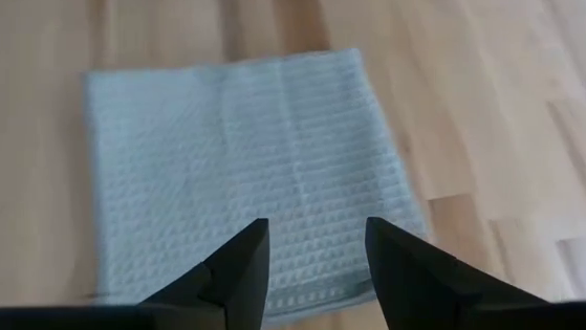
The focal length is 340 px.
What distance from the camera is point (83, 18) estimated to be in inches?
10.12

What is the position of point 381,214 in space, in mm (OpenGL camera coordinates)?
(60, -34, -234)

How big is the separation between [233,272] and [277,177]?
0.546ft

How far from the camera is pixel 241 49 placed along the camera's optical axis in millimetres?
266

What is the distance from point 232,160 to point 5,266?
0.146 m

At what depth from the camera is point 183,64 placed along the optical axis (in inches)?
10.02

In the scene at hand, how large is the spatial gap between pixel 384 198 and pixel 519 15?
23.7 centimetres

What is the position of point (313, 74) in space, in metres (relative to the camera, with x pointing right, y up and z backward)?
(0.016, 0.069, -0.265)

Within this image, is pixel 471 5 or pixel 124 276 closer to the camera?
pixel 124 276

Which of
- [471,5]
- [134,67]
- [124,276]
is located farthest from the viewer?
[471,5]

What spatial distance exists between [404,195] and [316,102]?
93mm

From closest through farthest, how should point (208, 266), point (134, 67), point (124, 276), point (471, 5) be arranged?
1. point (208, 266)
2. point (124, 276)
3. point (134, 67)
4. point (471, 5)

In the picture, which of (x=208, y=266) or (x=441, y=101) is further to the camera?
(x=441, y=101)

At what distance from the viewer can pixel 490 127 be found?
10.74 inches

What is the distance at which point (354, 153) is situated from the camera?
0.247 m

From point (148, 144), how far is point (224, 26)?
11.2cm

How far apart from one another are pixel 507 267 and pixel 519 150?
9.4 centimetres

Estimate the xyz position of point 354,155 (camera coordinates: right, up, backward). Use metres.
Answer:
(0.044, 0.007, -0.247)

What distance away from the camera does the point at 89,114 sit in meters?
0.232

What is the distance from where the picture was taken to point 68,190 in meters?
0.213

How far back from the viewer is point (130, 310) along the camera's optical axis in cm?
3.4

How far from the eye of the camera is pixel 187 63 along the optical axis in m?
0.255
